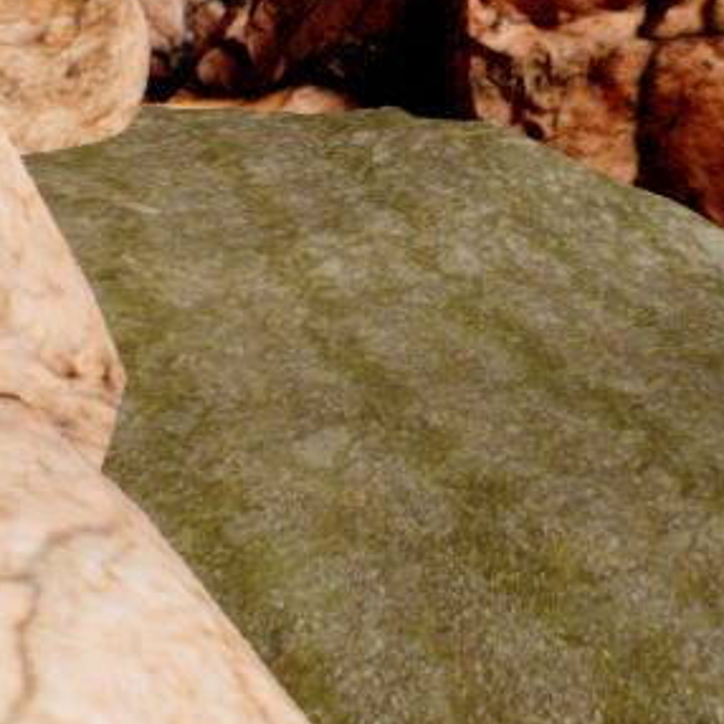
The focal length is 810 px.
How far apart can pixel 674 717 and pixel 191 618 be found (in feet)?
15.1

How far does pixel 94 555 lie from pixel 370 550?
3.69m

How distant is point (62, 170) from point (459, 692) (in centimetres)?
1615

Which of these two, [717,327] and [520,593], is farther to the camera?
[717,327]

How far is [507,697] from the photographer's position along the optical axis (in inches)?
338

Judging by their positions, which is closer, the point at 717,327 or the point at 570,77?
the point at 717,327

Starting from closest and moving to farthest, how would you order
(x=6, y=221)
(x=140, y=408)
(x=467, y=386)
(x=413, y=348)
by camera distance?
(x=6, y=221), (x=140, y=408), (x=467, y=386), (x=413, y=348)

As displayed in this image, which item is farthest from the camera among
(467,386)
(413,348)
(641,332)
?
(641,332)

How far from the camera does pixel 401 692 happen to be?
8.72m

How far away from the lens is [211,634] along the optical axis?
7.77 m

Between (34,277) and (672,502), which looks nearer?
(672,502)

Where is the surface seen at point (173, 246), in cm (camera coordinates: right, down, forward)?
(-369, -246, 1735)

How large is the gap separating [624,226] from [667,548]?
39.8 feet

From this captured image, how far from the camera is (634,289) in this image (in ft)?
58.5

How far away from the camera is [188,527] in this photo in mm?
10772

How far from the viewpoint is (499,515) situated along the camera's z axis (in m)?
10.9

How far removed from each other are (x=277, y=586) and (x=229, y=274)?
8025 mm

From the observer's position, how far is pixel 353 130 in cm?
2442

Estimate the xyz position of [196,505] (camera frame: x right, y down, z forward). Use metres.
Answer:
(-1.89, 1.60, 11.11)

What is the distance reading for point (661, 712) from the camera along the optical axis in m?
8.31

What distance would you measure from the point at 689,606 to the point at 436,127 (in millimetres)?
17704

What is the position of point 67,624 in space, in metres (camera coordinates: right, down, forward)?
(-1.99, 1.75, 6.85)

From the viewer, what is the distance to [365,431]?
41.6ft
